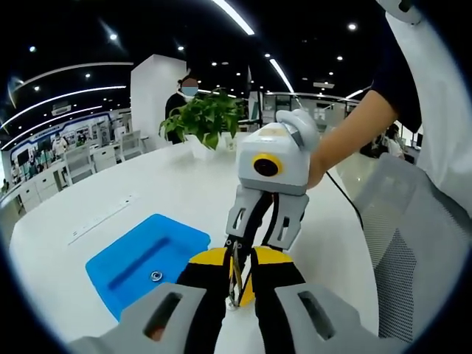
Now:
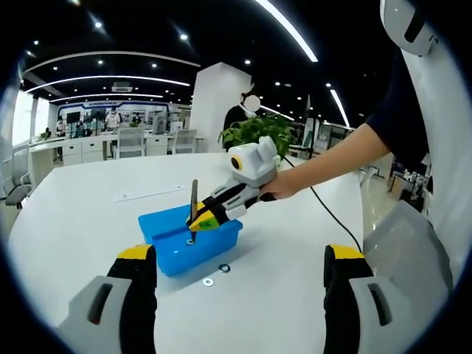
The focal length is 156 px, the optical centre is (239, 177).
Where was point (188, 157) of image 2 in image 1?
[135, 161]
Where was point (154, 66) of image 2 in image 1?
[88, 76]
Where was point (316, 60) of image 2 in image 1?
[252, 32]
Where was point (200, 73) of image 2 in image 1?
[134, 71]
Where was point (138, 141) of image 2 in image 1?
[86, 160]
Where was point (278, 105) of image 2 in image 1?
[217, 86]
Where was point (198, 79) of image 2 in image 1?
[132, 78]
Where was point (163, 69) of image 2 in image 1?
[97, 77]
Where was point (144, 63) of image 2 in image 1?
[78, 76]
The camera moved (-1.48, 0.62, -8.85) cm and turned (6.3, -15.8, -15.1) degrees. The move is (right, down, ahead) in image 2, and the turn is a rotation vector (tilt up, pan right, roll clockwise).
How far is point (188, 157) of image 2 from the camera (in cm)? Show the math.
Match in image 1: (135, 161)
Lens distortion: too large to triangulate
Estimated depth ≈ 104.5 cm
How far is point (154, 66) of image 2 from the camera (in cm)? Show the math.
Match in image 1: (88, 76)
Lens distortion: too large to triangulate
Estimated depth ≈ 303.5 cm
